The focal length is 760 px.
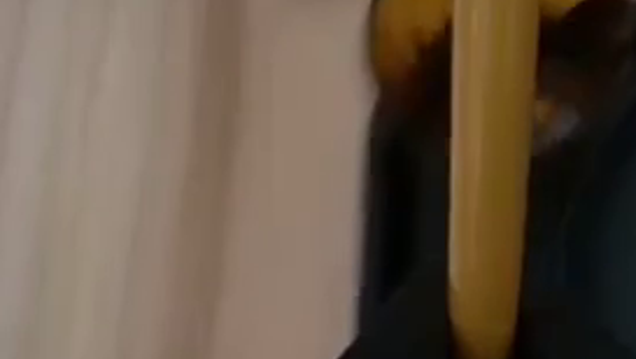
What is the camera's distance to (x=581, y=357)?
76 mm

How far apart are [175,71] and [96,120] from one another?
0.052 metres

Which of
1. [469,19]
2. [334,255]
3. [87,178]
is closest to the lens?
[469,19]

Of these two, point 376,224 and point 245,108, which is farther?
point 245,108

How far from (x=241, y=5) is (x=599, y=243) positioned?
0.230 metres

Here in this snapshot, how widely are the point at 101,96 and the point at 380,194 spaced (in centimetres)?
18.0

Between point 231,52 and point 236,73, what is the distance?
0.013 metres

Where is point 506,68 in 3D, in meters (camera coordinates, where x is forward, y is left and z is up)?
(0.080, -0.020, 0.012)

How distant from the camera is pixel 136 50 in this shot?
43.6cm

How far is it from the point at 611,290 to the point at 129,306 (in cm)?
23.8

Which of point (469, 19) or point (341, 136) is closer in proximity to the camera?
point (469, 19)

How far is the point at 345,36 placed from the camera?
0.394 meters

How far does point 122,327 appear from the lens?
0.396 meters

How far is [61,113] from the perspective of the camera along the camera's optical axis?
1.449 feet

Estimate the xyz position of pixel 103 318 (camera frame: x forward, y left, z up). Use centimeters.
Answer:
(40.1, 10.8, -7.1)

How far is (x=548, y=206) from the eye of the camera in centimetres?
31.5

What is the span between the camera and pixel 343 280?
36.2cm

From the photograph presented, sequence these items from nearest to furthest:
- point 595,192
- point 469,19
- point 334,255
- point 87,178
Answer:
point 469,19
point 595,192
point 334,255
point 87,178

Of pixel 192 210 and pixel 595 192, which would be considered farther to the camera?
pixel 192 210

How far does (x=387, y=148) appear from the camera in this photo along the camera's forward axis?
352 millimetres

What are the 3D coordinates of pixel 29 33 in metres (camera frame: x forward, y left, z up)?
(0.465, 0.167, 0.085)

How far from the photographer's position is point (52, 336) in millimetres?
409

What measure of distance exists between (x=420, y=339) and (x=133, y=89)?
37.0cm
